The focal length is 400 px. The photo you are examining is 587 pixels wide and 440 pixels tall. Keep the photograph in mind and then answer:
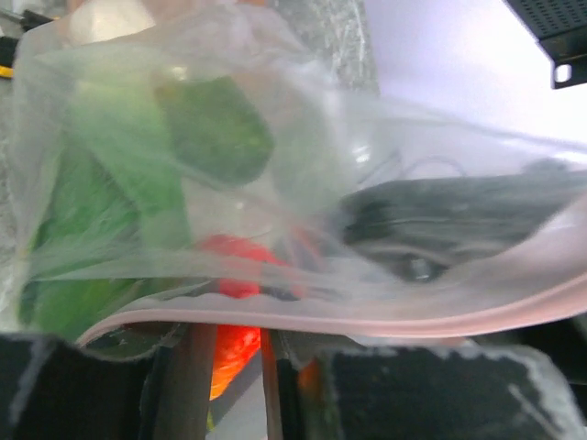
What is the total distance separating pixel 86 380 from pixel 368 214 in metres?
0.055

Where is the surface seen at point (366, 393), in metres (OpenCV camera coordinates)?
(0.006, 0.014, 0.032)

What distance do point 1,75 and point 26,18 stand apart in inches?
1.96

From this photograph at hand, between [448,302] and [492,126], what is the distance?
698 mm

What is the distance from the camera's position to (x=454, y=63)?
677 millimetres

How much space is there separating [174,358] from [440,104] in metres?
0.741

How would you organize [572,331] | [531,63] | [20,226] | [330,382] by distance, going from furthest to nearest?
1. [531,63]
2. [20,226]
3. [572,331]
4. [330,382]

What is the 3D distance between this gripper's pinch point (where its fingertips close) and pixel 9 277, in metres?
0.209

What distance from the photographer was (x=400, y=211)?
0.240ft

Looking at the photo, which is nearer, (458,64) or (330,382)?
(330,382)

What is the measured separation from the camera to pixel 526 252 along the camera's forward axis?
0.067 m

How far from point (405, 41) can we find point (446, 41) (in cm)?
6.6

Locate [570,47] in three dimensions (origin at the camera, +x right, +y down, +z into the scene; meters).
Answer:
(0.172, -0.108, 0.264)

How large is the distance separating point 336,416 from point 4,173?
30.6 centimetres

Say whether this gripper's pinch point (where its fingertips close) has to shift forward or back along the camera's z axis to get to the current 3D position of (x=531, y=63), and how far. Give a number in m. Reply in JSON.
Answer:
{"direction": "forward", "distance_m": 0.475}

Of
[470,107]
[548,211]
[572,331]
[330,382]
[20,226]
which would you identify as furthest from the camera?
[470,107]

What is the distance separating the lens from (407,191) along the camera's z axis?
0.242ft

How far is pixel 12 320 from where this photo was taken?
0.844ft

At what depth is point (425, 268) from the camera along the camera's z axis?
2.99 inches

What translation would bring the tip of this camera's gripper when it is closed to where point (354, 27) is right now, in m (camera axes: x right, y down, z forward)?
(0.119, -0.336, 0.514)

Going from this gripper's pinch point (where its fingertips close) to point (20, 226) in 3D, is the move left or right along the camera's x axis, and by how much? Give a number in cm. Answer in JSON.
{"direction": "left", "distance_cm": 16.8}

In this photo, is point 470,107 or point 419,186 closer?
point 419,186

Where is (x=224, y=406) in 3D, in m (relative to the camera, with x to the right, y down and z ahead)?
(-0.074, 0.200, 0.416)

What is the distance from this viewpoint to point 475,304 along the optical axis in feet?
0.259

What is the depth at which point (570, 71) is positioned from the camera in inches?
10.95

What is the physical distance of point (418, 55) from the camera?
70.0cm

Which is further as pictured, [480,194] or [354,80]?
[354,80]
